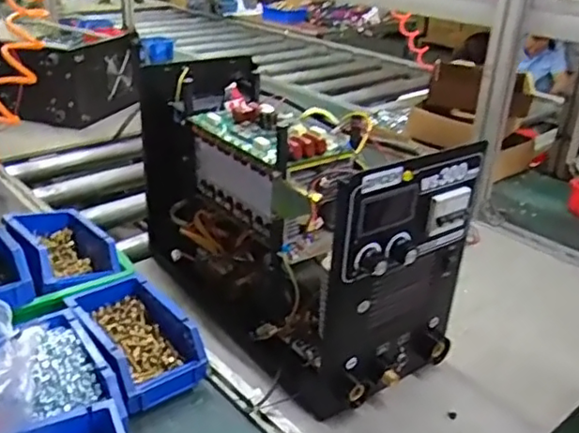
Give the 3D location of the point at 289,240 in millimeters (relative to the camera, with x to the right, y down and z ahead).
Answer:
(0, 30, 754)

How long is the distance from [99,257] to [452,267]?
1.473 feet

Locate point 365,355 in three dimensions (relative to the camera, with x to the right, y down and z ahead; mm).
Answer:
(84, 154, 669)

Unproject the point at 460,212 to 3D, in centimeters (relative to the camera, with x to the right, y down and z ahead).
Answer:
(18.1, -0.4, 64.3)

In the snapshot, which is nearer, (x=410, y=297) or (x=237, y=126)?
(x=410, y=297)

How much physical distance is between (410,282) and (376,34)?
2194 mm

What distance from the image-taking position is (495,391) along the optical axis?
2.444 ft

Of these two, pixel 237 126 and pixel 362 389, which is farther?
pixel 237 126

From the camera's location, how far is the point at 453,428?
67.2 centimetres

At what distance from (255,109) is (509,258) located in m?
0.515

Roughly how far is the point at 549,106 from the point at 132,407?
4.903 ft

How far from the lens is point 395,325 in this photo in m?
0.692

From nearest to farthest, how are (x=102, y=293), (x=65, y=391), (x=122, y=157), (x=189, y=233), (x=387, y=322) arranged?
(x=65, y=391) → (x=387, y=322) → (x=102, y=293) → (x=189, y=233) → (x=122, y=157)

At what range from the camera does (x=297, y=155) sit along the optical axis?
71.0 cm

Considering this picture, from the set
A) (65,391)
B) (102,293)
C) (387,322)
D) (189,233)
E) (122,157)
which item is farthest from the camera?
(122,157)

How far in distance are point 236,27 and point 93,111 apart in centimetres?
124.6

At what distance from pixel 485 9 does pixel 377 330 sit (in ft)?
2.044

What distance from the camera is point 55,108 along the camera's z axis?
1.445 meters

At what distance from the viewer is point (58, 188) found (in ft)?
3.943

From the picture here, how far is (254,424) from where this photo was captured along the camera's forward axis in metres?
0.644

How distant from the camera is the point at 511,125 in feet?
4.036

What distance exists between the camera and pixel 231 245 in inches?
35.93

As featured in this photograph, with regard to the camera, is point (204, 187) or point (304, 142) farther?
point (204, 187)
